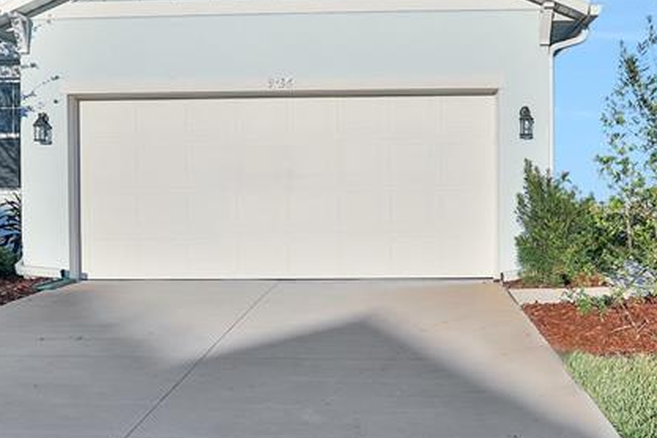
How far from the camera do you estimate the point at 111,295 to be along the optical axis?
1010 cm

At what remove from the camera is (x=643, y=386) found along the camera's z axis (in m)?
5.90

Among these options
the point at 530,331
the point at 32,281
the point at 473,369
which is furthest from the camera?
the point at 32,281

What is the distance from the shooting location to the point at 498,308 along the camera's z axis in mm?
8946

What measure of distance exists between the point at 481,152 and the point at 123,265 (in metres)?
4.58

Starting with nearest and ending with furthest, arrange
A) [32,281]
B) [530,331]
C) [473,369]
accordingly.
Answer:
[473,369] < [530,331] < [32,281]

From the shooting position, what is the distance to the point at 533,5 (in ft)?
35.1

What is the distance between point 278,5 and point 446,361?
559 centimetres

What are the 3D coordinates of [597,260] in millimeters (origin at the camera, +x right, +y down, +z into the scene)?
(2993, 454, 10231)

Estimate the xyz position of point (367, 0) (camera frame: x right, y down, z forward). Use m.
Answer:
(0.47, -2.58, 10.79)

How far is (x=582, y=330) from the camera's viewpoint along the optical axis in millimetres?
7669

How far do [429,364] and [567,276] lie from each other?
408 centimetres

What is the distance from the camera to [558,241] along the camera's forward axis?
1018 centimetres

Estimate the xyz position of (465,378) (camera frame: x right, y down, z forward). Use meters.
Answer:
(0.93, 1.07, 6.28)

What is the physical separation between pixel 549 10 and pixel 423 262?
3.31 metres

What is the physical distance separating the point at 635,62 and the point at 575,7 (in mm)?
2622

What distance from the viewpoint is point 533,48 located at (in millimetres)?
10757

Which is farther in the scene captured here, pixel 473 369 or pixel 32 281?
pixel 32 281

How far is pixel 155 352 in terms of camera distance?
23.6 feet

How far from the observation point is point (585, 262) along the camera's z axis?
33.4 feet

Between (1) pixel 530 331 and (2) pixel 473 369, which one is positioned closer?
(2) pixel 473 369

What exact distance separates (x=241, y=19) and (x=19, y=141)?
3.44m
